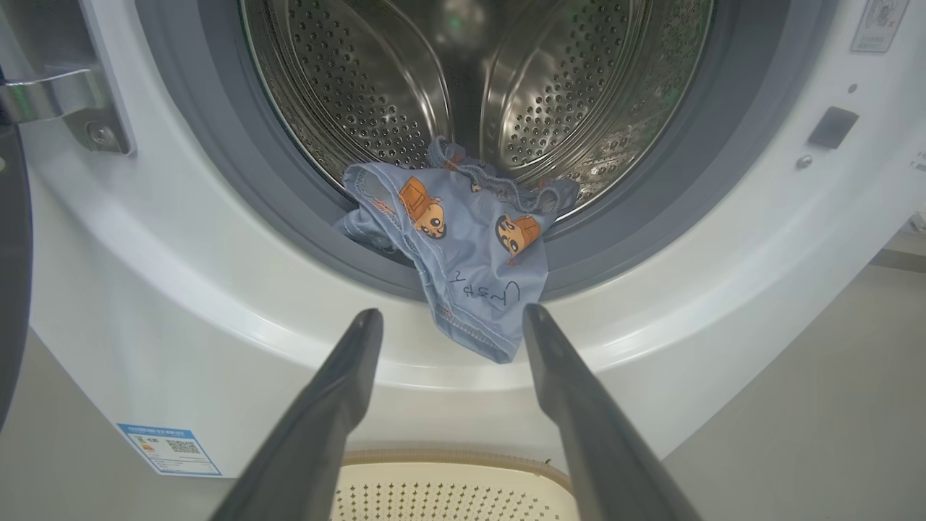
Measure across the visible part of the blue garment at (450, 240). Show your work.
Real span ~ 13.5 cm
Endpoints: (360, 207), (546, 276)
Apparent span = sqrt((546 - 360)**2 + (276 - 207)**2) = 198 px
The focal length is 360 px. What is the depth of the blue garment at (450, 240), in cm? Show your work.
Depth = focal length * real span / apparent span = 360 * 13.5 / 198 = 24.5 cm
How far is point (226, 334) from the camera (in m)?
0.24
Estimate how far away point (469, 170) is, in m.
0.29
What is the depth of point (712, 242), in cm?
24.1
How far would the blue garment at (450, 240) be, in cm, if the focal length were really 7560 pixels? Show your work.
Depth = focal length * real span / apparent span = 7560 * 13.5 / 198 = 515.5 cm
